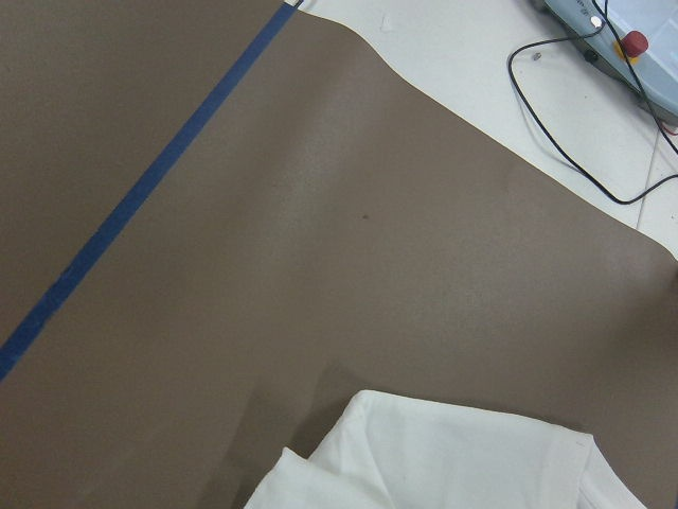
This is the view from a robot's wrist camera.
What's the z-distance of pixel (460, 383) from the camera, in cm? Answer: 30 centimeters from the camera.
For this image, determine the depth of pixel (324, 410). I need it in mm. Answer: The depth is 269 millimeters.
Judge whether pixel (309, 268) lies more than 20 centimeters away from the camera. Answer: yes
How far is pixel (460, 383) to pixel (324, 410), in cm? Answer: Approximately 9 centimeters.
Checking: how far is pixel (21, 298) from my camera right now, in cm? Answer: Somewhere near 24 centimeters.
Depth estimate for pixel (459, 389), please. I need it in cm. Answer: Roughly 30 centimeters from the viewpoint.
